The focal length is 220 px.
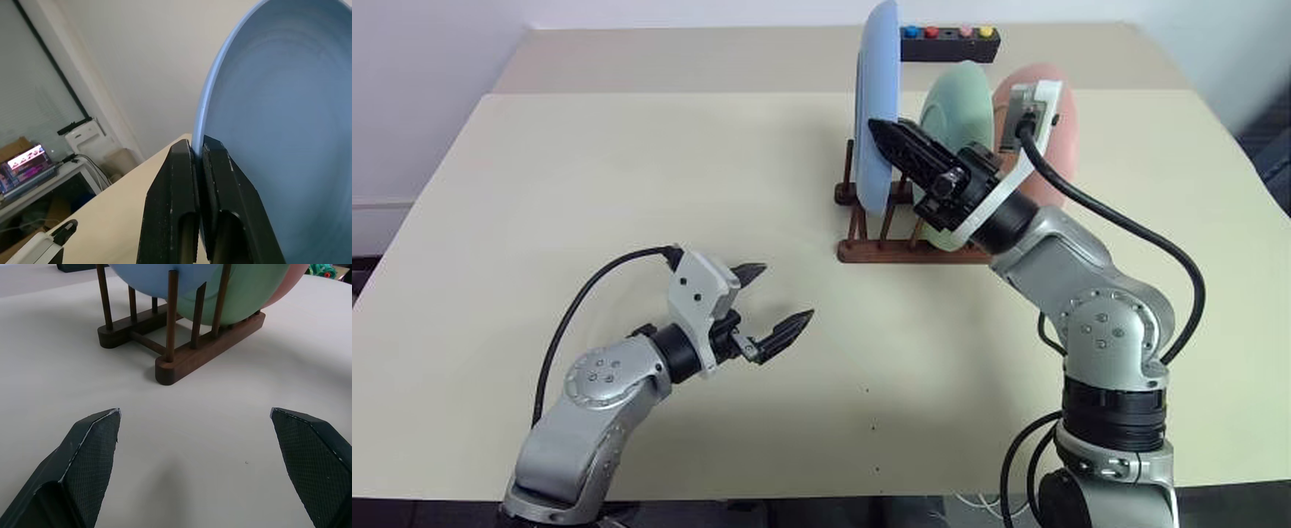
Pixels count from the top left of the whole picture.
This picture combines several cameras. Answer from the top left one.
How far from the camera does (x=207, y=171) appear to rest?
0.073m

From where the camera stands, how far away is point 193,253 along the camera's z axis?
64 millimetres

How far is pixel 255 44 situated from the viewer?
11.9 cm

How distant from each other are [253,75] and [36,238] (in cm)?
22.3

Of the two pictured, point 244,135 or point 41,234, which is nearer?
point 244,135

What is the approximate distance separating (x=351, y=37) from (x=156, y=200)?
167 millimetres

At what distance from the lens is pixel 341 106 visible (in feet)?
0.513

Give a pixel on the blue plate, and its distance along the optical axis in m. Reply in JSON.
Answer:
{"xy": [275, 110], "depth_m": 0.135}

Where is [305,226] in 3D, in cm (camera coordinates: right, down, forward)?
(9.2, 6.6, 14.8)

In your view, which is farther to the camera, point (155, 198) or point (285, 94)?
point (285, 94)

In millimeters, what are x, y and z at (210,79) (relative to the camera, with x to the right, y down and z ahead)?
(15, -21, 85)

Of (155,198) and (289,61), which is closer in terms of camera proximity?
(155,198)

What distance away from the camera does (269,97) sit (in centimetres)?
13.3

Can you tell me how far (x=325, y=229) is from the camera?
0.495 ft

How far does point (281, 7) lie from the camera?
0.386ft

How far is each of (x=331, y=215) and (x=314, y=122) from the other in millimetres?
68

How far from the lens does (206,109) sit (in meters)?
0.084

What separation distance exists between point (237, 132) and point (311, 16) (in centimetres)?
8.8
